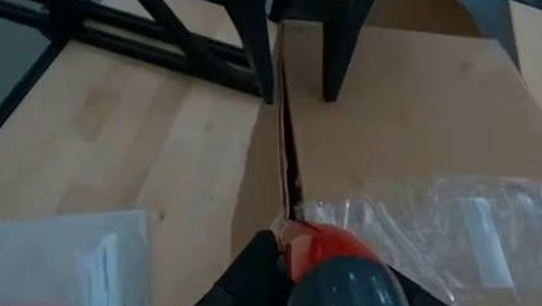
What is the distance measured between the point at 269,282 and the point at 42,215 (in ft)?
1.615

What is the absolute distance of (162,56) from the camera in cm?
64.6

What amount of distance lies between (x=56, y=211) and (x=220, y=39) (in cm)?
38.0

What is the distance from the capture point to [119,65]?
64.1 cm

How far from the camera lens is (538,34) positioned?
0.945 meters

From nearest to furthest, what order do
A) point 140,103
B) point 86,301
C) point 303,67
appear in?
point 303,67 < point 86,301 < point 140,103

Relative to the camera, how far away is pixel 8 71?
1.967 feet

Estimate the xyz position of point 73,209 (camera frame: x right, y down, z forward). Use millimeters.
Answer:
(-240, 69, 494)

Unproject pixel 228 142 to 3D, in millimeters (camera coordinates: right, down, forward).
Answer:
(-62, -15, 597)

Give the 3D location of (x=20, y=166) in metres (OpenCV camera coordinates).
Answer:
(-0.316, 0.017, 0.514)

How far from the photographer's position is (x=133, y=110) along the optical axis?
1.959 feet

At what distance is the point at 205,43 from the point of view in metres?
0.659

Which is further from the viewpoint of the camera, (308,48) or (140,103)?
(140,103)

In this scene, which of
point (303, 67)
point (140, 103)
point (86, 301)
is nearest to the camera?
point (303, 67)

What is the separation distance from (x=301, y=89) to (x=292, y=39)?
1.52 inches

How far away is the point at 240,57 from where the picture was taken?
67.1 cm

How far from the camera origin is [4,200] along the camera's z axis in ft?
1.589

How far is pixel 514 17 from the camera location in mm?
967

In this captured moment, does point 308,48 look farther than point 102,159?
No

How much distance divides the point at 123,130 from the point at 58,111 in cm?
9.3

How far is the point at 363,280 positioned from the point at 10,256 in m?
0.495

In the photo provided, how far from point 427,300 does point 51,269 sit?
0.477 meters
